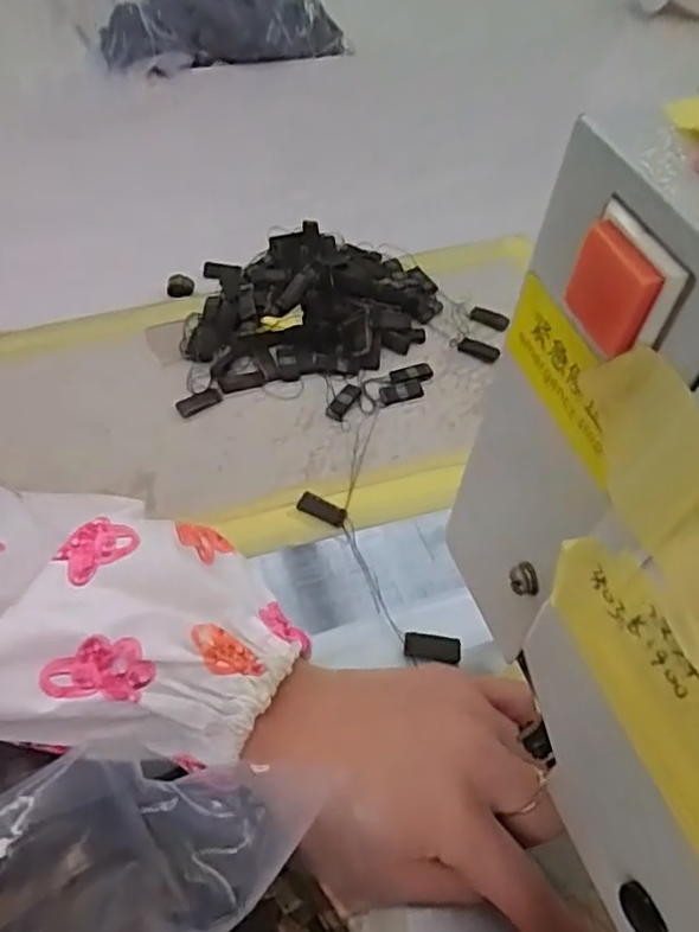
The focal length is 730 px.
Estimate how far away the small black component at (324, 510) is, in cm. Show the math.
Edges: (299, 499), (345, 521)
True size ≈ 2.5 cm
Size in the image = √((345 - 299)² + (521 - 499)²) = 51 px
Depth = focal length × true size / size in the image = 730 × 2.5 / 51 = 35.8 cm
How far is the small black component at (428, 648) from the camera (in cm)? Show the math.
Edges: (403, 645), (461, 651)
True size ≈ 2.5 cm
Size in the image = √((461 - 403)² + (651 - 645)²) = 58 px
Depth = focal length × true size / size in the image = 730 × 2.5 / 58 = 31.5 cm
